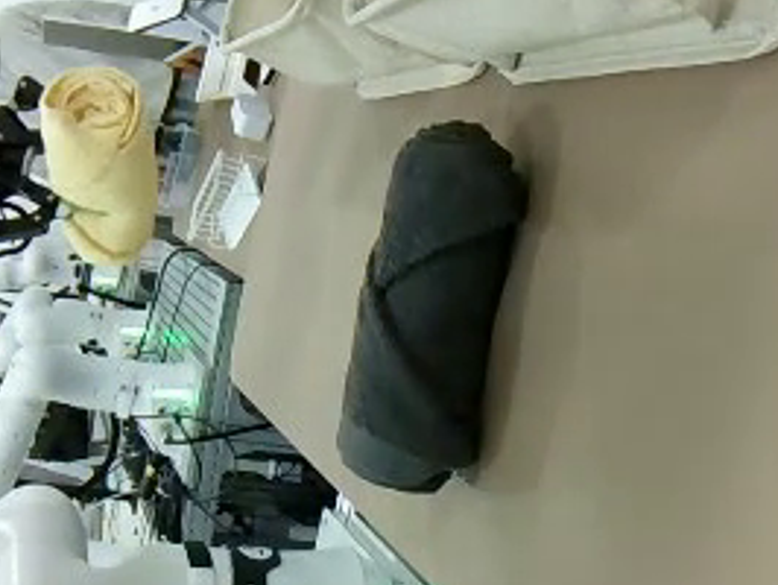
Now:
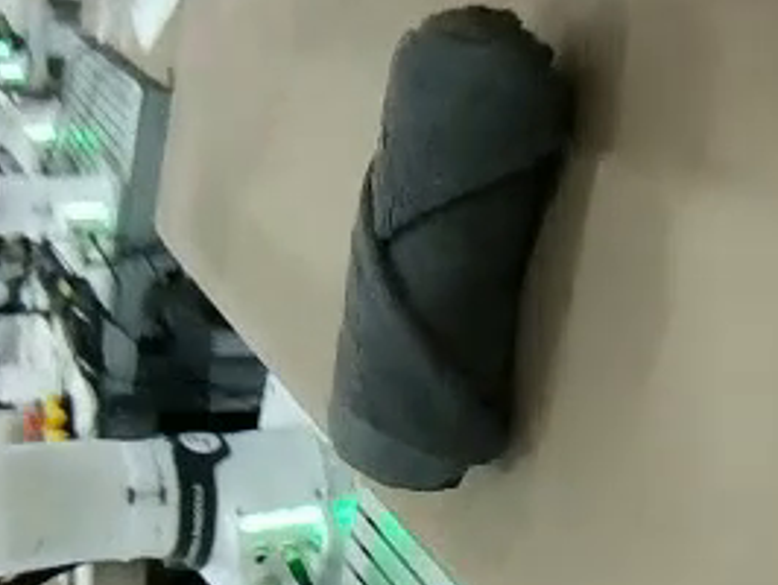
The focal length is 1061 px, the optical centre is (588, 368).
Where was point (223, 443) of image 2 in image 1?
[277, 554]
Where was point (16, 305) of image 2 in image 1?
[102, 490]
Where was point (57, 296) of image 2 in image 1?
[140, 478]
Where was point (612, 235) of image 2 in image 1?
[550, 282]
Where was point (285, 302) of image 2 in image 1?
[326, 403]
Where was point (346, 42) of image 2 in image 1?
[381, 186]
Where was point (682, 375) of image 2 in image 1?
[591, 370]
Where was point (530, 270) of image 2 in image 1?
[497, 323]
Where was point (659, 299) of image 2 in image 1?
[578, 319]
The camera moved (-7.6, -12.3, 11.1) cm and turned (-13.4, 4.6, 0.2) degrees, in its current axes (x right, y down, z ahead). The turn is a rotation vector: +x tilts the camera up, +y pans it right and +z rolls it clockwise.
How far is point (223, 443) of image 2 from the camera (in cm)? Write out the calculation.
In image 1: (277, 554)
Lens distortion: too large to triangulate
Depth by eye ≈ 93.6 cm
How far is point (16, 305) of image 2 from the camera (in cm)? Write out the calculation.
In image 1: (102, 490)
Lens distortion: too large to triangulate
Depth by eye ≈ 241.2 cm
